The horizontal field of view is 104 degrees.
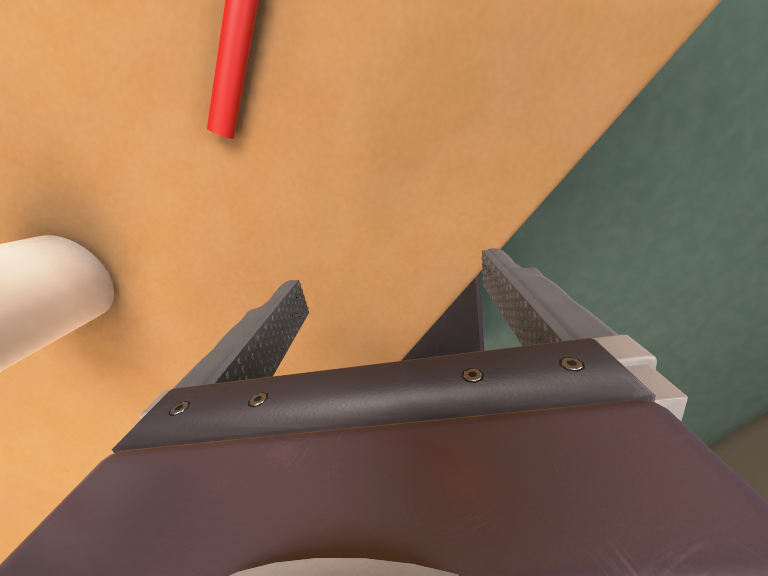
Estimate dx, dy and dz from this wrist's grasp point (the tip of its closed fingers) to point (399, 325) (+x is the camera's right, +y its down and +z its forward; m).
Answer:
(0.011, 0.039, 0.101)

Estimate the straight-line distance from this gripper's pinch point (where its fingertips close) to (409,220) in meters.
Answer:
0.082

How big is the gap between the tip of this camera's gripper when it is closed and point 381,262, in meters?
0.079

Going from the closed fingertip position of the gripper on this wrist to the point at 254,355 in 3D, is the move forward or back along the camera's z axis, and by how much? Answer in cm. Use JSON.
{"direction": "back", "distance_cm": 6.0}

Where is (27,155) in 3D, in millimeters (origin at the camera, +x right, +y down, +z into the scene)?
(-283, -105, 239)

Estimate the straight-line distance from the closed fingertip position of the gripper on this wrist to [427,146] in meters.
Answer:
0.113

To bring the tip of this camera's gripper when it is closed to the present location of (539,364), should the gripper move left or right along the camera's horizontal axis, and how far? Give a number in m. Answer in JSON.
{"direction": "right", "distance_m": 0.030}

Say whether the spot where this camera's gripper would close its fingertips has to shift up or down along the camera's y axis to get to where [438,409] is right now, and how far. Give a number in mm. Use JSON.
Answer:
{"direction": "down", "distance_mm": 27}

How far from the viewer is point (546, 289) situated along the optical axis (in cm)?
11.7

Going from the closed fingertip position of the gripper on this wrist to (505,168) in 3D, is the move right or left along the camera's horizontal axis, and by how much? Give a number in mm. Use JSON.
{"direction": "right", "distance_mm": 88}

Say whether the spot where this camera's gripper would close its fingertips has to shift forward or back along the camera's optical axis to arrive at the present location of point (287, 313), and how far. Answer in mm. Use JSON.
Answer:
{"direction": "back", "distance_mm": 22}

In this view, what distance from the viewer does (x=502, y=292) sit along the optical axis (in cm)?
14.4

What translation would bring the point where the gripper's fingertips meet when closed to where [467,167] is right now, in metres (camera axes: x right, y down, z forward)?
(0.059, -0.089, 0.043)

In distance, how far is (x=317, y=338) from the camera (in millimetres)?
297

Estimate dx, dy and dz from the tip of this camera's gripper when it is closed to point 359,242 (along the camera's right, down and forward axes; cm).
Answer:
(-2.5, -3.6, 7.0)

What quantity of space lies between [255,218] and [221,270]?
0.201 feet

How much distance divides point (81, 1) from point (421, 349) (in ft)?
2.713

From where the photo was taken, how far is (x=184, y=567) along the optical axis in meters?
0.041

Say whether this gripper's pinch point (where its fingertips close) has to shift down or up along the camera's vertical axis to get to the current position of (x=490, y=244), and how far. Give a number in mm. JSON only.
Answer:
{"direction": "up", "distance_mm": 33}

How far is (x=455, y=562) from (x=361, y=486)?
0.054 feet
